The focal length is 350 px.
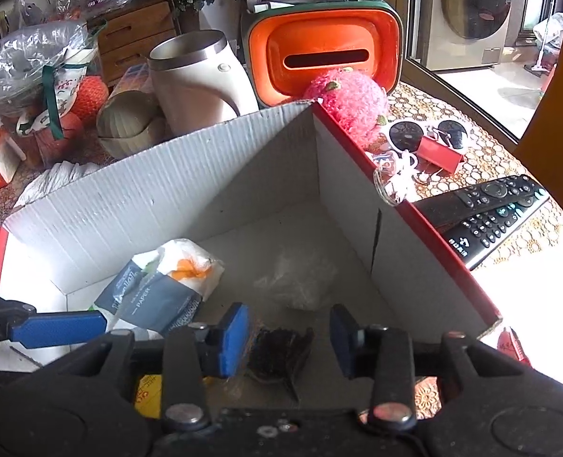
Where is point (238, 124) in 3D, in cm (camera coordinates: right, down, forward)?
(-3.2, -7.7, 25.2)

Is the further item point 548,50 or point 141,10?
point 548,50

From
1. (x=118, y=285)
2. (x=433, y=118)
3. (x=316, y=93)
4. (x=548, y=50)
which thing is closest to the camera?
(x=118, y=285)

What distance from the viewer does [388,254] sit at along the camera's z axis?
8.89 inches

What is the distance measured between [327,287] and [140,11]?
1519mm

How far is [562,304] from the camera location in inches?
9.04

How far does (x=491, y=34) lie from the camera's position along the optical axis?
142.5 centimetres

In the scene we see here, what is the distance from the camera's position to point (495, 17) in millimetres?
1357

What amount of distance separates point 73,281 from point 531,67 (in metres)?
2.412

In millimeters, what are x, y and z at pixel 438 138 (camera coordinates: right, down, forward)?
(175, -101, 359)

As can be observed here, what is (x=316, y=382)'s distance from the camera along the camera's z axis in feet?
0.725

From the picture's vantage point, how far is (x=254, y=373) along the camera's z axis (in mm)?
213

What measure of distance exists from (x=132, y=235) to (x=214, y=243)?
0.074 meters

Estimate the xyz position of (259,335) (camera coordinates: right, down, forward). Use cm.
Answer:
(-1.5, 7.3, 23.3)

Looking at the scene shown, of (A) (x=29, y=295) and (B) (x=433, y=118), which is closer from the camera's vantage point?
(A) (x=29, y=295)

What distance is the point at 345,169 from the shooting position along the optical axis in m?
0.244

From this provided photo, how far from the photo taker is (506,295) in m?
0.245

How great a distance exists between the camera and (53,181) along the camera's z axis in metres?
0.410

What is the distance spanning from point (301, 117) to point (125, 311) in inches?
7.61

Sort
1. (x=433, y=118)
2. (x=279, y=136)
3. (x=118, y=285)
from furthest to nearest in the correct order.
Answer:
(x=433, y=118) > (x=279, y=136) > (x=118, y=285)

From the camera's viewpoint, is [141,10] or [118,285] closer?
[118,285]

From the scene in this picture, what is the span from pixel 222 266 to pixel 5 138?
18.05 inches

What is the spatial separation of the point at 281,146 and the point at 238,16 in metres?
1.527
